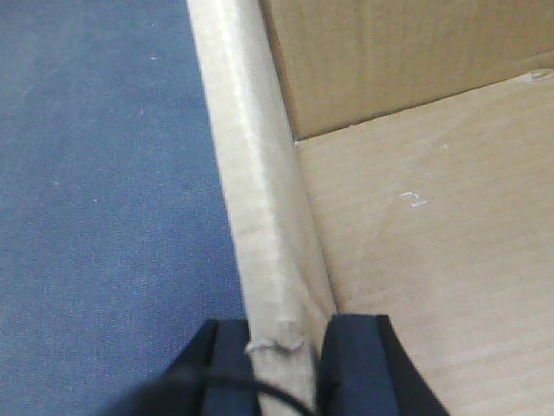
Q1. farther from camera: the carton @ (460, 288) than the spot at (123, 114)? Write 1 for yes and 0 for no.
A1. 0

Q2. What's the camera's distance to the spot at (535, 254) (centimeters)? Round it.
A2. Approximately 28 centimeters.

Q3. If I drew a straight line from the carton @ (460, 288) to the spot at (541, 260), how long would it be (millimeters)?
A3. Approximately 45 millimeters.

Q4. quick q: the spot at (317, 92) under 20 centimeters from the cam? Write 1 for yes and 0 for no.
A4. 0

